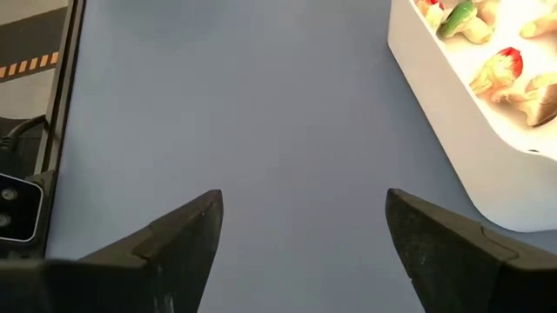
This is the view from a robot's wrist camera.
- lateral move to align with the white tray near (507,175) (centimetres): 9.7 right
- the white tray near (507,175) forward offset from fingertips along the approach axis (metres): 0.024
